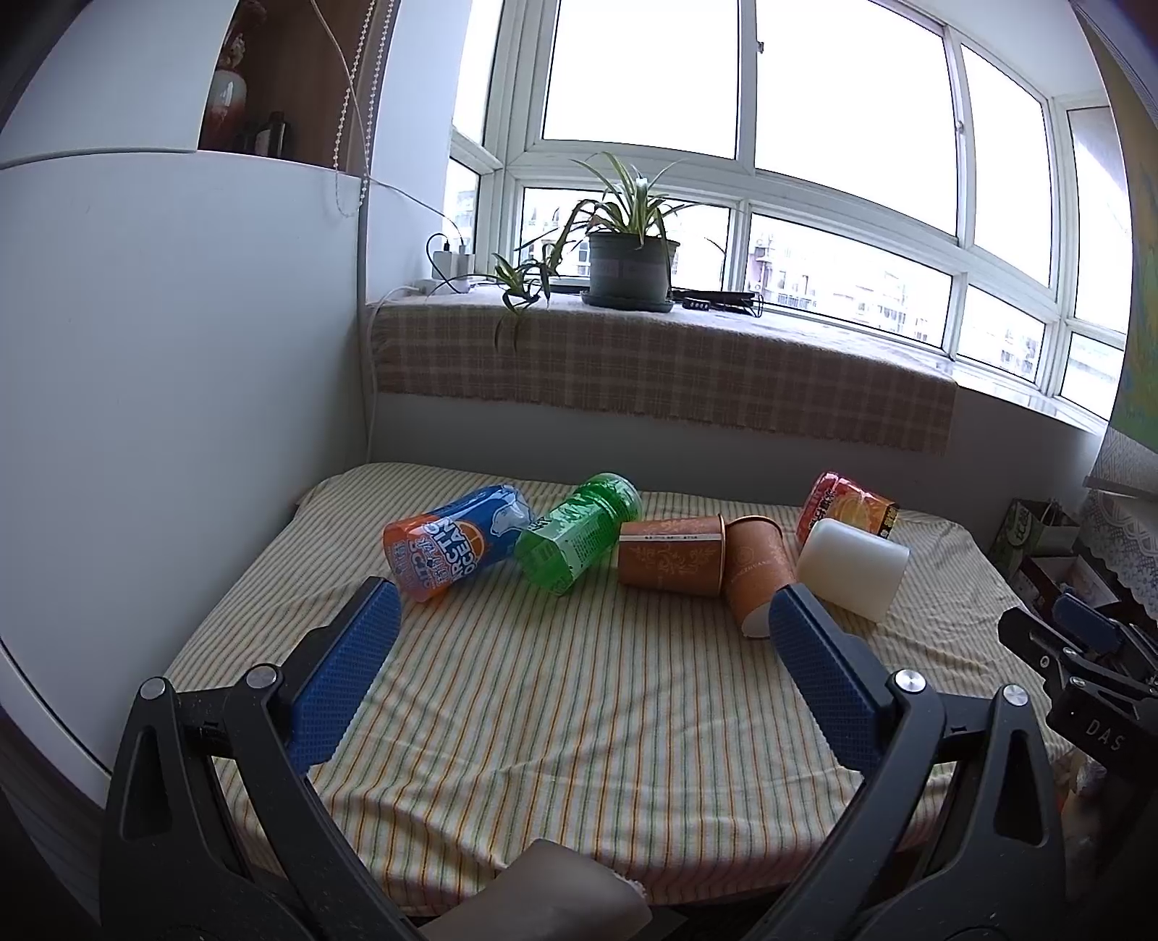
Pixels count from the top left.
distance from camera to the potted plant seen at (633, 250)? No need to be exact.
It's 60cm away.

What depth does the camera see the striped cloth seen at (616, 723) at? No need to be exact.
Maybe 24cm.

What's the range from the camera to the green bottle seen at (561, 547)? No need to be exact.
The camera is 33cm from the green bottle seen at (561, 547).

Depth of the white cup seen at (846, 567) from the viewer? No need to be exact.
Looks like 32cm.

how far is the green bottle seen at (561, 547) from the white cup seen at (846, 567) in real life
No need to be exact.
It's about 24cm.

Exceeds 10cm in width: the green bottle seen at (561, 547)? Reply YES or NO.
NO.

